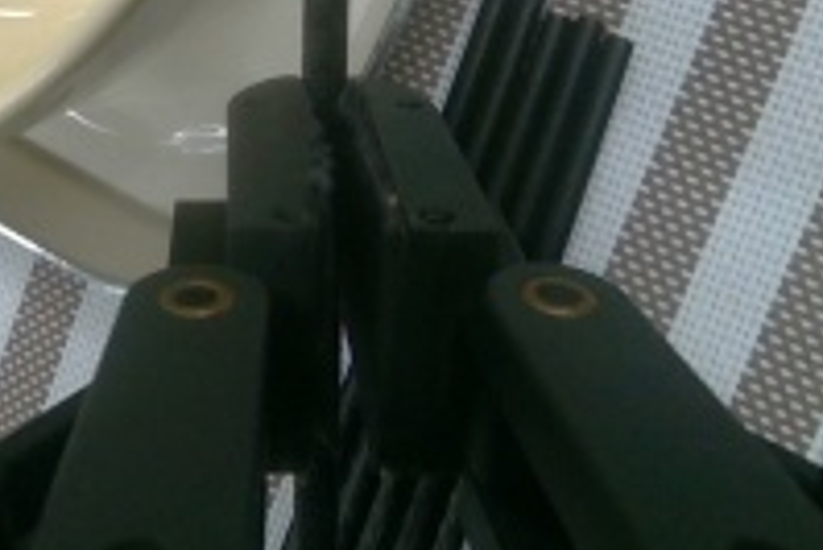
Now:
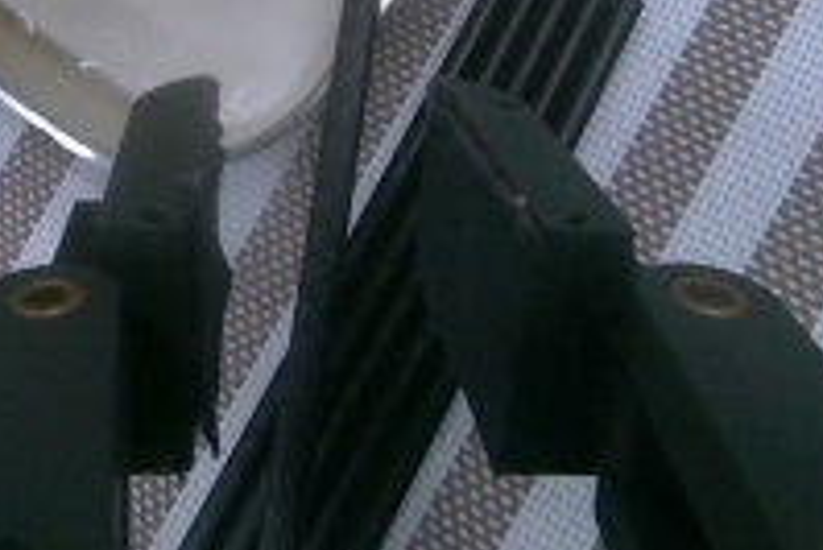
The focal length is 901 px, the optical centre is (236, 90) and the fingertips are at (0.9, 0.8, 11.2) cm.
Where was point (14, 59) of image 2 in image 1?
[16, 187]
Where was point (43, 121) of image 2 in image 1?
[50, 254]
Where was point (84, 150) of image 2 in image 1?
[95, 279]
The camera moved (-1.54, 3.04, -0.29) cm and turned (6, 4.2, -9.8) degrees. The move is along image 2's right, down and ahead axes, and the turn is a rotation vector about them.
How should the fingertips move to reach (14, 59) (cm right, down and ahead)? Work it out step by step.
Match in image 1: (16, 187)
Lens distortion: small
Without the rotation = (16, 187) rotated by (-6, -4.2, 9.8) degrees = (-81, 240)
Parallax in y = 240 - 59 = 181 px
Pixels from centre = 240 - 90 = 150 px
Depth = (focal length · move down - pixels from centre · move ahead) / parallax = (901 · 3.04 - 150 · (-0.29)) / 181 = (2739.04 - (-43.5)) / 181 = 2782.54 / 181 = 15.4 cm
Right of the camera = (x - centre x) · depth / focal length = (14 - 236) · 15.4 / 901 = -3.8 cm
Down from the camera = (y - centre y) · depth / focal length = (59 - 90) · 15.4 / 901 = -0.5 cm
From the fingertips = (right, down, depth) - fingertips = (-3.8, -0.5, 15.4) - (0.9, 0.8, 11.2) = (-4.7, -1.3, 4.2) cm
Is that point where the fingertips would close? no
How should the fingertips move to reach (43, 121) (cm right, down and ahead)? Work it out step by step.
Match in image 1: (50, 254)
Lens distortion: small
Without the rotation = (50, 254) rotated by (-6, -4.2, 9.8) degrees = (-60, 316)
Parallax in y = 316 - 121 = 195 px
Pixels from centre = 316 - 90 = 226 px
Depth = (focal length · move down - pixels from centre · move ahead) / parallax = (901 · 3.04 - 226 · (-0.29)) / 195 = (2739.04 - (-65.54)) / 195 = 2804.58 / 195 = 14.4 cm
Right of the camera = (x - centre x) · depth / focal length = (43 - 236) · 14.4 / 901 = -3.1 cm
Down from the camera = (y - centre y) · depth / focal length = (121 - 90) · 14.4 / 901 = 0.5 cm
From the fingertips = (right, down, depth) - fingertips = (-3.1, 0.5, 14.4) - (0.9, 0.8, 11.2) = (-4.0, -0.3, 3.2) cm
Is that point where the fingertips would close? no
